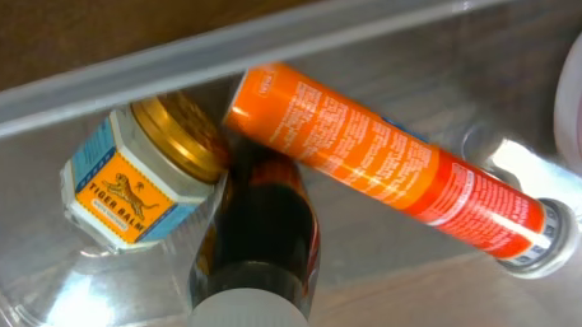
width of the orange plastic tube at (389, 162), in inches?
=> Approx. 1.0 inches.
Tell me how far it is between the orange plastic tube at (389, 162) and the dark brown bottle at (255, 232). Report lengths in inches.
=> Approx. 2.4 inches.
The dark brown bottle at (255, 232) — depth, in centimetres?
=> Approx. 10.5 centimetres.
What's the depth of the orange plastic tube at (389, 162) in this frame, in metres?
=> Approx. 0.140 metres.
